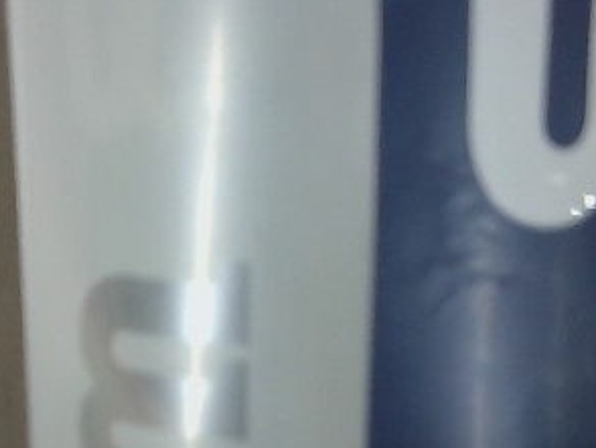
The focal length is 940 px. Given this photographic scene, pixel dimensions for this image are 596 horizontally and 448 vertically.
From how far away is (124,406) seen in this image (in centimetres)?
11.6

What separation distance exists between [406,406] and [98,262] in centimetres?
4.1

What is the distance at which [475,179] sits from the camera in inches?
4.50

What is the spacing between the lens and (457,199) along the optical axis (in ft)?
0.375

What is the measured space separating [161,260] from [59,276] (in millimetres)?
15

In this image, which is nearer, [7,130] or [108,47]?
[108,47]

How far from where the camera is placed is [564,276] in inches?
4.79

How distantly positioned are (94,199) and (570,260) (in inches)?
2.36

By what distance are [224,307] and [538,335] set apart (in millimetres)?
39

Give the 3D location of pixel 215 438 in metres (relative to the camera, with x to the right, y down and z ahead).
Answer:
(-0.010, 0.026, 0.116)

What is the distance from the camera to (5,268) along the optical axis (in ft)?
0.576

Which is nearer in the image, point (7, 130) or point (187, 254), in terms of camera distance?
point (187, 254)

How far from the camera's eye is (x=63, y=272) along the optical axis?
0.387 feet

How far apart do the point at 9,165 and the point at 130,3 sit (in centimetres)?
7.4

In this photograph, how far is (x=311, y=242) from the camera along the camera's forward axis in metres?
0.113

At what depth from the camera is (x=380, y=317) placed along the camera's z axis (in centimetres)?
11.5

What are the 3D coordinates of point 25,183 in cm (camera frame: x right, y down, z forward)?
(-3.5, -0.5, 11.8)

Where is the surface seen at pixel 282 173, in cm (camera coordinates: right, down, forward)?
(-0.2, -0.6, 11.1)

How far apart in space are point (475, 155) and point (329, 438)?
0.126ft

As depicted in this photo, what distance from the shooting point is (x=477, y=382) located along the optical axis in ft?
0.389

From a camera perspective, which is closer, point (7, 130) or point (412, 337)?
point (412, 337)
